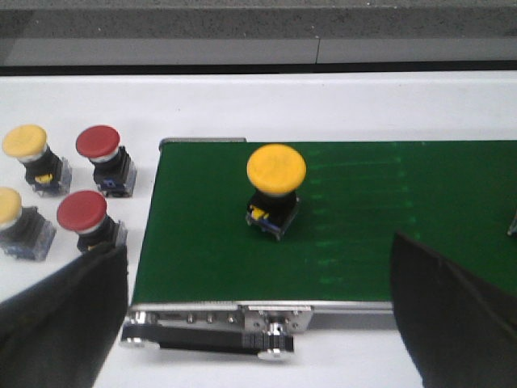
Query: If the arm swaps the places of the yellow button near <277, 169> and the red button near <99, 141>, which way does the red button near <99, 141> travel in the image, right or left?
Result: right
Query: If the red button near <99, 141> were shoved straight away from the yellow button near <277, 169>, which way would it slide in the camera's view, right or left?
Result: left
